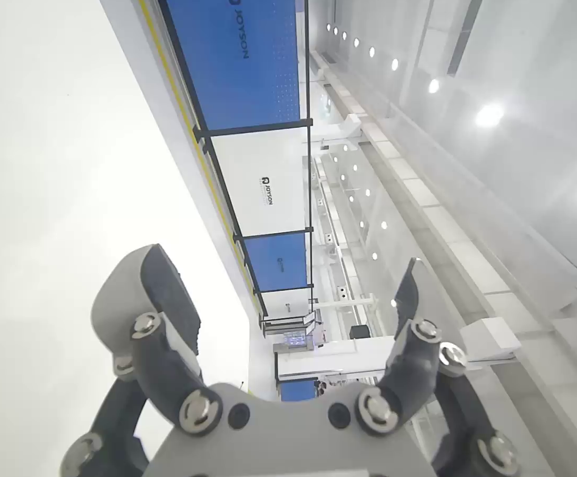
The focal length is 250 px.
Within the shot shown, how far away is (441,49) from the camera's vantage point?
4059 millimetres

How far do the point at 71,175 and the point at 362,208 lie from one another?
698.1cm

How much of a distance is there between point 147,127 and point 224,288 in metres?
0.443

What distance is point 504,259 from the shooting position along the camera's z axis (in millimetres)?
3719

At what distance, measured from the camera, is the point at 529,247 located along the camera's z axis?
131.03 inches

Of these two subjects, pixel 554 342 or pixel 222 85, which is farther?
pixel 554 342

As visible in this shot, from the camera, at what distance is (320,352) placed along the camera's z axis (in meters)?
4.612

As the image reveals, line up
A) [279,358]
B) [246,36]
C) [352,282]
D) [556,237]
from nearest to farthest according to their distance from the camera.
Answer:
1. [246,36]
2. [556,237]
3. [279,358]
4. [352,282]

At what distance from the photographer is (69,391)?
0.206 m

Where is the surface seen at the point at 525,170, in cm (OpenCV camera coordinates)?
(327.4, -94.0, 323.2)

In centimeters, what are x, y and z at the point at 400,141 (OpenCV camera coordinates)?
(262.9, -226.5, 560.7)

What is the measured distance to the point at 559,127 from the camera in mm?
2764

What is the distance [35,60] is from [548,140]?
14.836ft

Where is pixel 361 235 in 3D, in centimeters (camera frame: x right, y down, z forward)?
(218.4, -7.5, 705.1)

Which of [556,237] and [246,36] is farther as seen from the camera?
[556,237]

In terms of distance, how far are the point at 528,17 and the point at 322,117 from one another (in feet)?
14.272

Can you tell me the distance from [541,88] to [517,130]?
522 millimetres

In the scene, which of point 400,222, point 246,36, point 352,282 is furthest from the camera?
point 352,282

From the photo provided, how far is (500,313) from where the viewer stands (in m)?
3.558

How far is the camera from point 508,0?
2953 millimetres

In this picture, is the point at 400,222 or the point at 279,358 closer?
the point at 279,358

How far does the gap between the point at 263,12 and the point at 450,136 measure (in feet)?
13.309

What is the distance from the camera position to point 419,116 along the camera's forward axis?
16.063 ft
